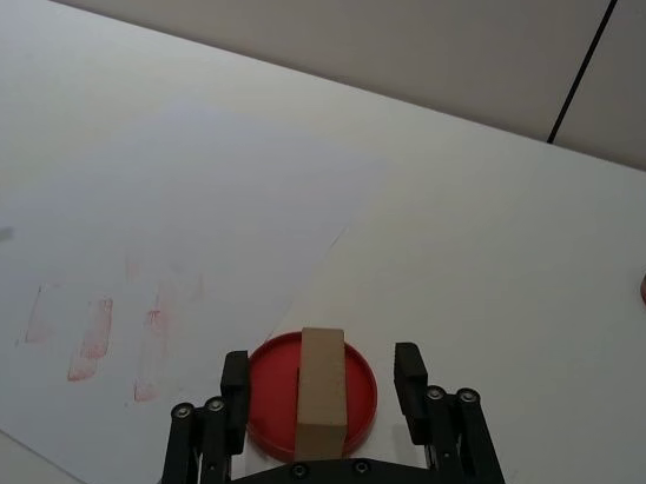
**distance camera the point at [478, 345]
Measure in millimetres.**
265 millimetres

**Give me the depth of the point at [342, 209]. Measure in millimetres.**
343 millimetres

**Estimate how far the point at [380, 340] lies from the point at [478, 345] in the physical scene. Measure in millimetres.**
56 millimetres

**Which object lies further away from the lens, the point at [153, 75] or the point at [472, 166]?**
the point at [153, 75]

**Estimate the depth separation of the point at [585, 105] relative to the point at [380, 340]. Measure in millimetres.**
153 millimetres

